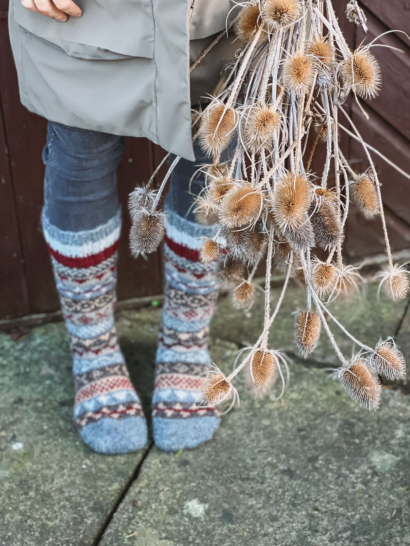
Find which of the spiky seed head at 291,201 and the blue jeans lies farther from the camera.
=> blue jeans
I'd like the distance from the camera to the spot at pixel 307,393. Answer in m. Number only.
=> 1.49
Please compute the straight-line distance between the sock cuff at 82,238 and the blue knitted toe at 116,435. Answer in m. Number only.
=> 0.31
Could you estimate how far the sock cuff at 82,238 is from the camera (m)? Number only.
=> 1.35
